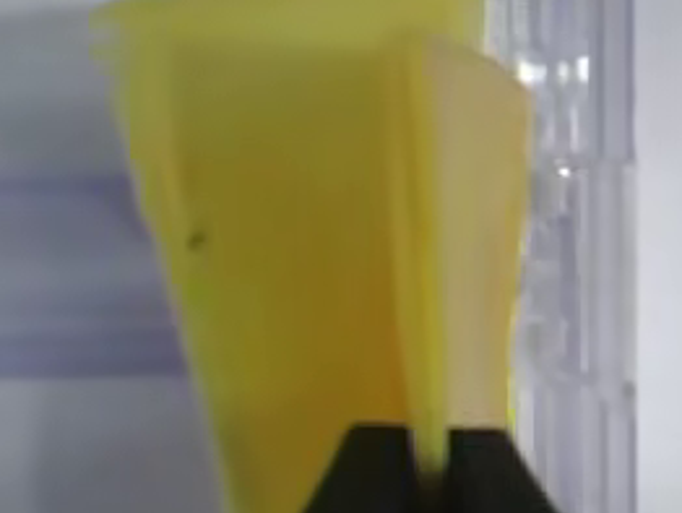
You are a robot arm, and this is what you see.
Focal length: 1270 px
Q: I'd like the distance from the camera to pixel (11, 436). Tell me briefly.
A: Pixel (11, 436) sits about 228 mm away.
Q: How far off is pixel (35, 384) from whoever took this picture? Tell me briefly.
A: Its depth is about 227 mm.
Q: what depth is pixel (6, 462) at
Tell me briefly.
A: It's about 229 mm away.
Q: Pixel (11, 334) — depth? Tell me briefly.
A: About 226 mm.
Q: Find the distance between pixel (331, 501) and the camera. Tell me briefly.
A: 100 mm from the camera.
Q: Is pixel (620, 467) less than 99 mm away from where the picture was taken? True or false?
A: False
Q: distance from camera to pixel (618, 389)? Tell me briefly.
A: It's 219 mm away.
